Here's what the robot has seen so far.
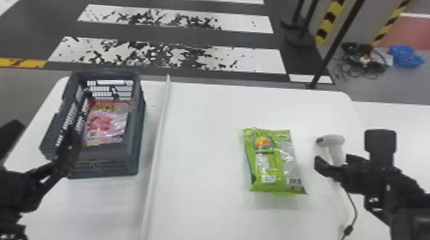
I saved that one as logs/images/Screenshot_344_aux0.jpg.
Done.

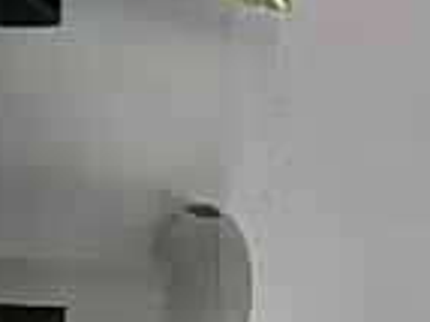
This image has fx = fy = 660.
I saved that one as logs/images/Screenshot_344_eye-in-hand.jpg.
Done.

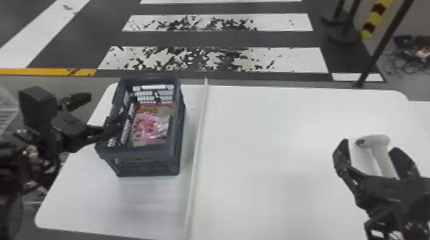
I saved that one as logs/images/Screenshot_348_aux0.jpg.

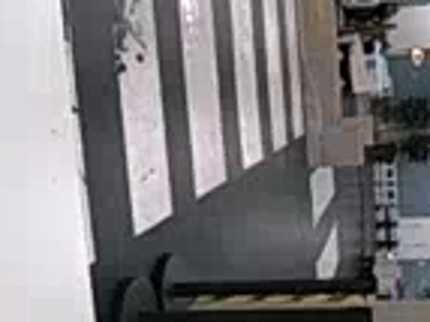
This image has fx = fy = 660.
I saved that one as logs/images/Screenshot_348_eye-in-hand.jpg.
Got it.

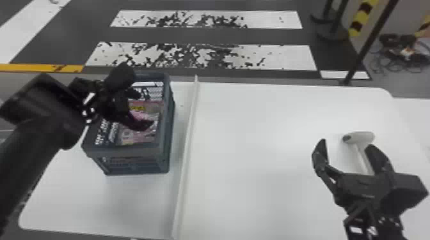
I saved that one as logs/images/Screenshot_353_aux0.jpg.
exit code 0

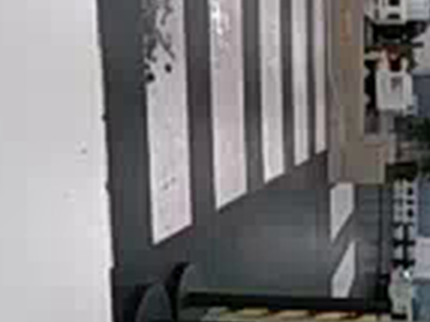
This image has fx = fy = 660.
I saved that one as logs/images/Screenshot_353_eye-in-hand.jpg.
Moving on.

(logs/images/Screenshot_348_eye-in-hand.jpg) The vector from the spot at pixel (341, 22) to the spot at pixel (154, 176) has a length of 7280 mm.
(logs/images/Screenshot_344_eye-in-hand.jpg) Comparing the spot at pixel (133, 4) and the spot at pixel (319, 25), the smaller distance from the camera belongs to the spot at pixel (133, 4).
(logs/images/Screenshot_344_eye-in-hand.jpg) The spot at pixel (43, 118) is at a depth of 278 mm.
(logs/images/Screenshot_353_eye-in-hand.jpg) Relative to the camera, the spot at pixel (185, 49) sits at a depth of 2835 mm.
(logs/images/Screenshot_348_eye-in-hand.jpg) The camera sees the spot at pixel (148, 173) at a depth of 2699 mm.
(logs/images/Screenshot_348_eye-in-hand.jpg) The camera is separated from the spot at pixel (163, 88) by 2882 mm.
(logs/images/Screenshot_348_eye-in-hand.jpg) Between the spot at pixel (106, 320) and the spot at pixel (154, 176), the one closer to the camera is the spot at pixel (106, 320).
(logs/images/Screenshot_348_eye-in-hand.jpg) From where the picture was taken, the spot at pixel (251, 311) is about 2305 mm away.
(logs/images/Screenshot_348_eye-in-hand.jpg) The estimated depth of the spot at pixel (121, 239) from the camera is 2432 mm.
